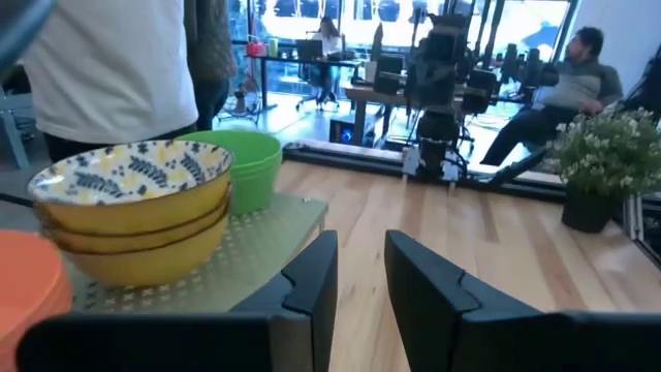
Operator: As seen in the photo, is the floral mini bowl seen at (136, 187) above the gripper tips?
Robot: Yes.
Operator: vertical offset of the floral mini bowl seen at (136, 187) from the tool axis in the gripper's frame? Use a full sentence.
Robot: The gripper's vertical error to the floral mini bowl seen at (136, 187), expressed in its own frame, is 3.3 cm down.
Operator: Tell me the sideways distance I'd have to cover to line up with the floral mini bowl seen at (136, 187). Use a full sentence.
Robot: The left/right displacement of the floral mini bowl seen at (136, 187) relative to the tool tip is 16.5 cm to the left.
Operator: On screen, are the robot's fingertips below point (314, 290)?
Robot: No.
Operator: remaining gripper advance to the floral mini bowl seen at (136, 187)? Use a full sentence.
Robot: Projected onto the approach axis, the distance from the fingertips to the floral mini bowl seen at (136, 187) comes to 14.9 cm.
